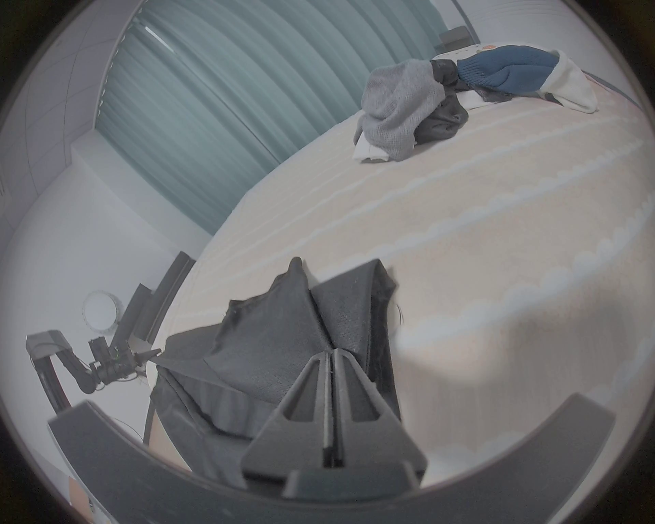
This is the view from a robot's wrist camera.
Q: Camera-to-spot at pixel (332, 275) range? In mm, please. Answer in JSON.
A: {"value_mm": 178}
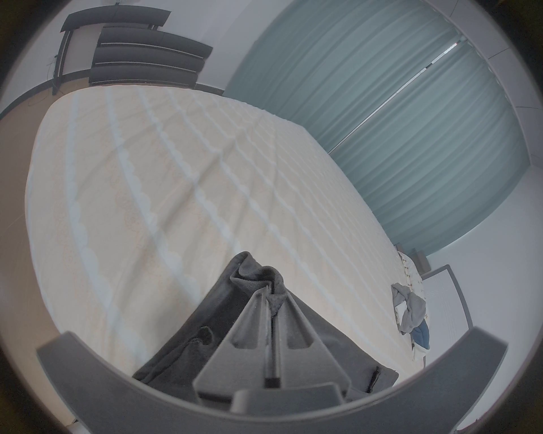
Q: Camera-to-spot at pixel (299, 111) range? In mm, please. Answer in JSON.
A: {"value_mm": 1431}
